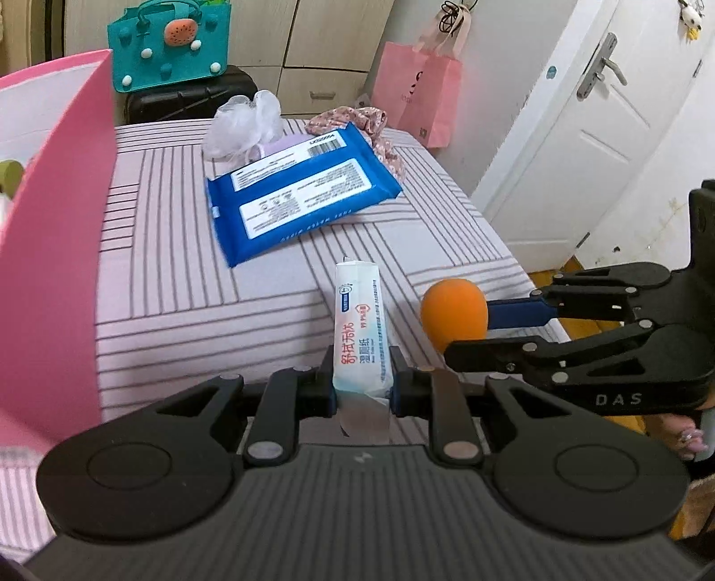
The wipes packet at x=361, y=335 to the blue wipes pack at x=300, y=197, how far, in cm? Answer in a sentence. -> The distance of the wipes packet at x=361, y=335 from the blue wipes pack at x=300, y=197 is about 12.7 cm.
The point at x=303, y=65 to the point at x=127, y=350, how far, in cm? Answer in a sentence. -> The distance of the point at x=303, y=65 from the point at x=127, y=350 is about 108.5 cm.
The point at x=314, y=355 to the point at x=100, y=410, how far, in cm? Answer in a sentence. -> The distance of the point at x=314, y=355 from the point at x=100, y=410 is about 13.0 cm.
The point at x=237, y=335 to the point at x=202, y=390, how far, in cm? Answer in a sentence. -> The distance of the point at x=237, y=335 from the point at x=202, y=390 is about 10.3 cm.
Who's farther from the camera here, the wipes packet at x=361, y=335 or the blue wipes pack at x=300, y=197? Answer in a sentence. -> Of the wipes packet at x=361, y=335 and the blue wipes pack at x=300, y=197, the one farther from the camera is the blue wipes pack.
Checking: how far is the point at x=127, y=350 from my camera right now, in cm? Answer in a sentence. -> The point at x=127, y=350 appears at a camera distance of 15.2 cm.
